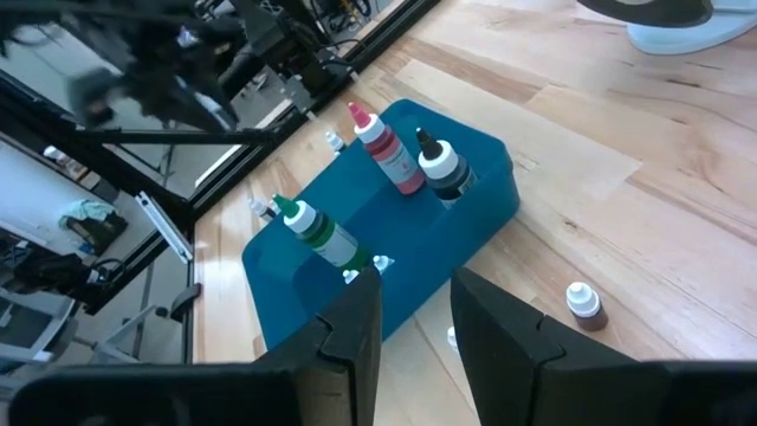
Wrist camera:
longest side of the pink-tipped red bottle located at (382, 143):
11.7 centimetres
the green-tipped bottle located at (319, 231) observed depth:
35.7 centimetres
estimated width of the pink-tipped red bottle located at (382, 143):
3.2 centimetres
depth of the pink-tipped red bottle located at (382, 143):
38.4 centimetres
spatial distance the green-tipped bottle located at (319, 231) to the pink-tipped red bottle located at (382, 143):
10.8 centimetres
